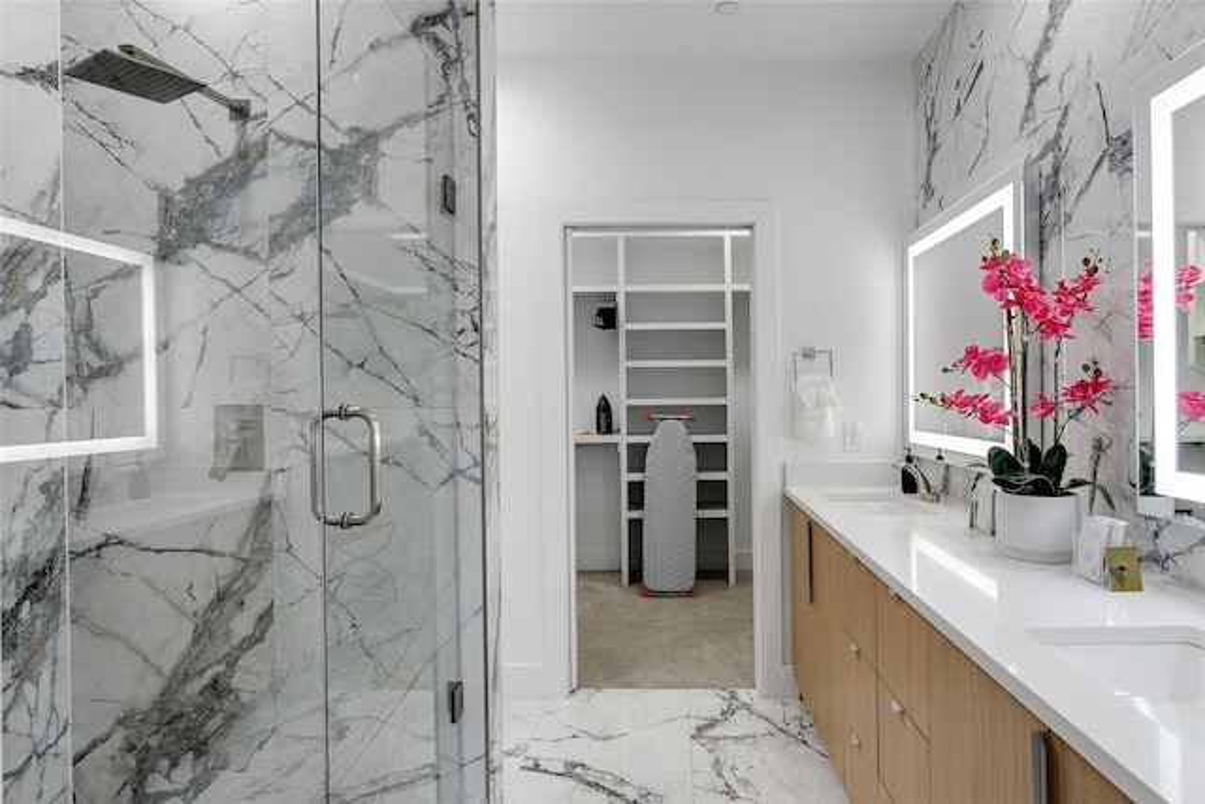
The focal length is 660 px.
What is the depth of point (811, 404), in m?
2.697
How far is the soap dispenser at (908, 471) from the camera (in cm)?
260.2
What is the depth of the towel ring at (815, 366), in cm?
274.2
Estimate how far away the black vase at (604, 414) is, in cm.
434.0
